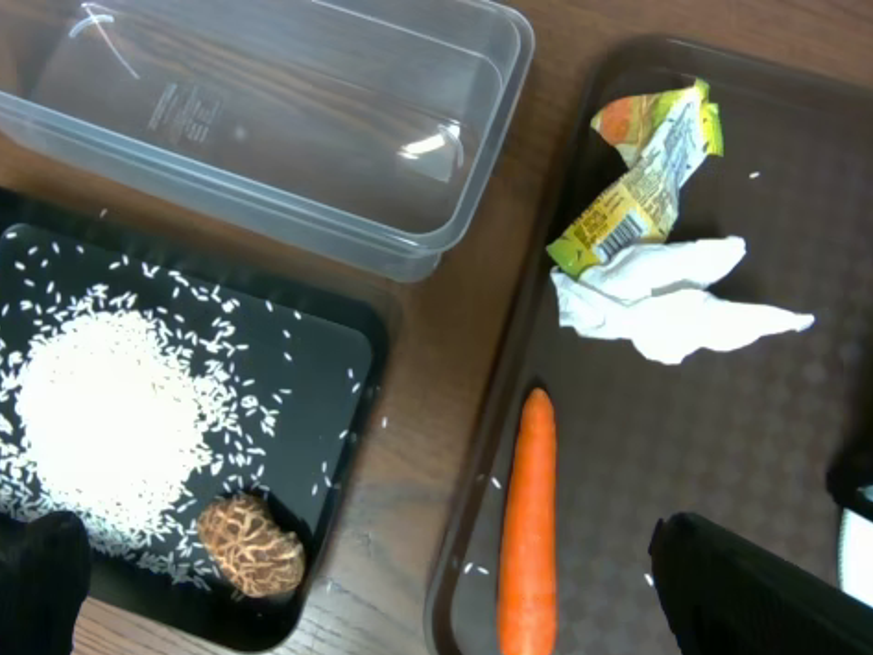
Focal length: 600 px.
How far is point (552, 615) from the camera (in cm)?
30.5
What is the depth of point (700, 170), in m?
0.372
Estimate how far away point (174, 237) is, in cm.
37.6
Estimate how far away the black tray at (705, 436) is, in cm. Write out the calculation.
True span ≈ 20.1 cm
Edges: (507, 331), (847, 432)
Span in the image = √((847 − 507)² + (432 − 331)²) = 355 px
Distance = focal length × true span / span in the image = 600 × 20.1 / 355 = 34.0 cm
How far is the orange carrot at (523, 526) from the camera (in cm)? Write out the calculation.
True span ≈ 2.6 cm
Edges: (504, 526), (554, 526)
Span in the image = 554 − 504 = 50 px
Distance = focal length × true span / span in the image = 600 × 2.6 / 50 = 31.2 cm
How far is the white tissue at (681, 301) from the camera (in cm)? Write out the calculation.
True span ≈ 5.9 cm
Edges: (668, 244), (693, 348)
Span in the image = √((693 − 668)² + (348 − 244)²) = 107 px
Distance = focal length × true span / span in the image = 600 × 5.9 / 107 = 33.1 cm
